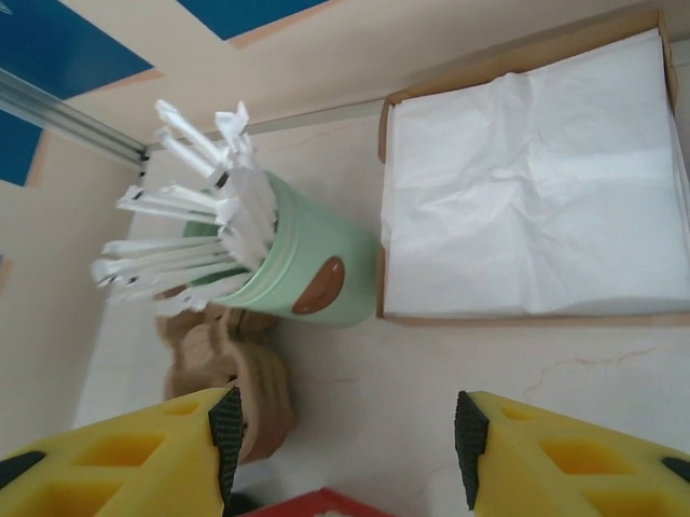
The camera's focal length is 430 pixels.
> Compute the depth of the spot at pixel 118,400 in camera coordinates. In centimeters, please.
Somewhere near 58.7 centimeters.
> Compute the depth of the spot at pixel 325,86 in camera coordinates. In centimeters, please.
Somewhere near 48.7 centimeters.
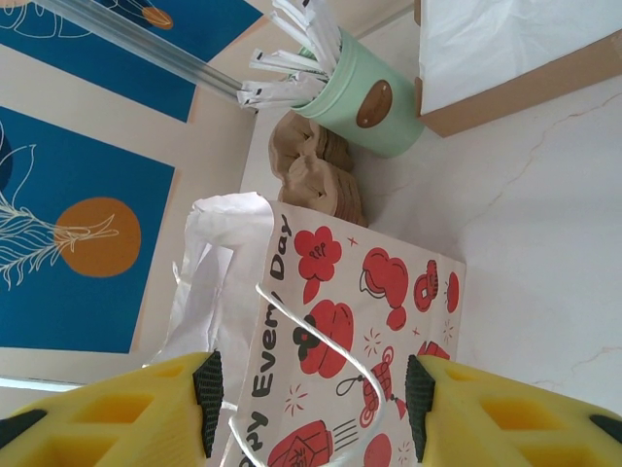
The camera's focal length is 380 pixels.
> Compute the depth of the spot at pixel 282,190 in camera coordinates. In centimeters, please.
Somewhere near 54.2 centimeters.
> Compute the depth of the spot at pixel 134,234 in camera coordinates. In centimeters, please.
Somewhere near 80.5 centimeters.
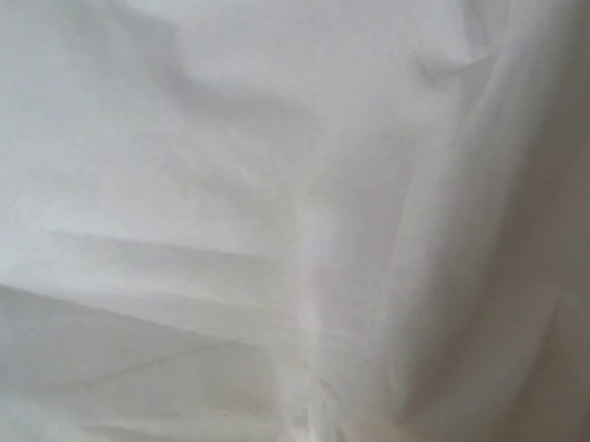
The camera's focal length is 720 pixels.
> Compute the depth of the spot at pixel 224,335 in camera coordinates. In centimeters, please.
Somewhere near 10.7 centimeters.
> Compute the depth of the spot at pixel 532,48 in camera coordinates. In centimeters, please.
Somewhere near 8.3 centimeters.
